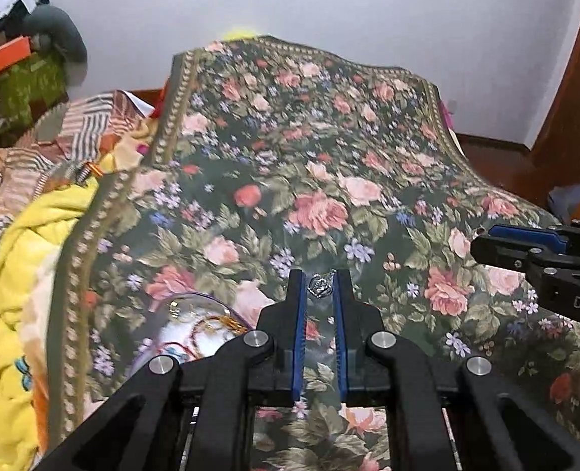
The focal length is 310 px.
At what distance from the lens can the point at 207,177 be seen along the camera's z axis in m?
0.35

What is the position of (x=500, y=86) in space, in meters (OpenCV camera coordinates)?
(1.367, -0.955, 1.497)

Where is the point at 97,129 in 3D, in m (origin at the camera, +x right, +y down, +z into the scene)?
(-0.608, -0.303, 0.780)

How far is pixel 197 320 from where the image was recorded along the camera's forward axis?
0.730 feet

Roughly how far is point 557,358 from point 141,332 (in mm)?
357

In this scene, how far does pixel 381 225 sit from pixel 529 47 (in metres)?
2.09

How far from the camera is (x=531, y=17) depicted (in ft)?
3.62

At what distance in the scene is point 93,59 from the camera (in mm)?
1191

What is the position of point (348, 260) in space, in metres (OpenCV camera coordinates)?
(0.056, 0.025, 0.293)

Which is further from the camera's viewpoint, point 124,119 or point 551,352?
point 124,119

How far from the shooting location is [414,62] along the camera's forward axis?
4.590 feet

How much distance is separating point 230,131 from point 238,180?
260 mm

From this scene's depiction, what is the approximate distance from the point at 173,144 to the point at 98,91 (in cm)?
134.8

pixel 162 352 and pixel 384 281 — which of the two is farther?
pixel 384 281

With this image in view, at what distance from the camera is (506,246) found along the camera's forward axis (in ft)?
0.50

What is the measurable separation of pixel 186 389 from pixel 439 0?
1810 millimetres

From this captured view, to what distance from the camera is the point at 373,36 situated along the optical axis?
129.4 cm

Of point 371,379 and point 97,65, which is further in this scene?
point 97,65

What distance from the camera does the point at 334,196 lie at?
34.2 cm

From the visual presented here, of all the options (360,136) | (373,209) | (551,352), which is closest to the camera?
(551,352)

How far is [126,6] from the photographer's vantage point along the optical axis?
3.382 feet

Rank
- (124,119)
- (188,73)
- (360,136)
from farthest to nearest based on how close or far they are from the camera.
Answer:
(124,119), (188,73), (360,136)

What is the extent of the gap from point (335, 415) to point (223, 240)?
0.19m
